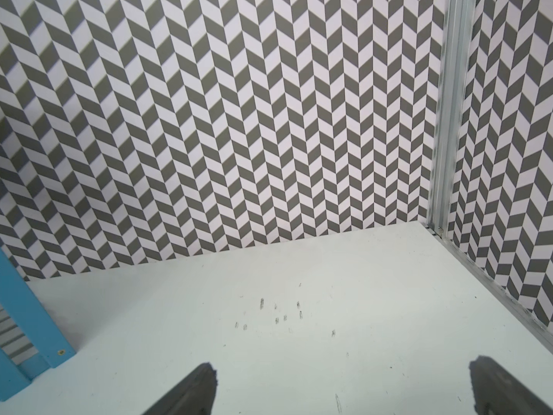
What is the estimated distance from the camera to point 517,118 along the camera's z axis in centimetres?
29.2

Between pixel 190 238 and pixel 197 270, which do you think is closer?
pixel 197 270

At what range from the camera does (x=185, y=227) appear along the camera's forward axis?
53.4cm

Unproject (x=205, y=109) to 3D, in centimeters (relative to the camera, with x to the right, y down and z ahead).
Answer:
(-11.1, -15.0, 46.7)

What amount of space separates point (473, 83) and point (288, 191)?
356 millimetres

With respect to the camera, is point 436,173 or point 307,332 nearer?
point 307,332

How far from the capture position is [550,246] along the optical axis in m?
0.25

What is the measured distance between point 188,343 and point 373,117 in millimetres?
439

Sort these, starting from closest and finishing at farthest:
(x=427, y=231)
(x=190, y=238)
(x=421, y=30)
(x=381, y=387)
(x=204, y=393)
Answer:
(x=204, y=393)
(x=381, y=387)
(x=421, y=30)
(x=427, y=231)
(x=190, y=238)

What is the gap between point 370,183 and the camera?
0.50 metres

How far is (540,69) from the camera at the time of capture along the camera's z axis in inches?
10.05

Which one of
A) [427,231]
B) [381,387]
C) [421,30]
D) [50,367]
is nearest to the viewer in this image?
[381,387]

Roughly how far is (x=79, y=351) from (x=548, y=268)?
593 mm

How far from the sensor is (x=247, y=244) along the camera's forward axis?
0.55m

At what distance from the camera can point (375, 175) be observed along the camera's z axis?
1.611 feet

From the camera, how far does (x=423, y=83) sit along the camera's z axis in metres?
0.43

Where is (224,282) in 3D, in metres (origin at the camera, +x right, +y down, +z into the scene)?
(-0.079, 0.115, 0.437)

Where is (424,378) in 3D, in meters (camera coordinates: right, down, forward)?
(0.149, 0.162, 0.230)

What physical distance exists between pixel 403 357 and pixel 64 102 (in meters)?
0.59

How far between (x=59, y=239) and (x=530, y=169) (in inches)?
29.75

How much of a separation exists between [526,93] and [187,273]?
21.98 inches

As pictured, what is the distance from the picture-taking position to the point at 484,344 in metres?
0.25
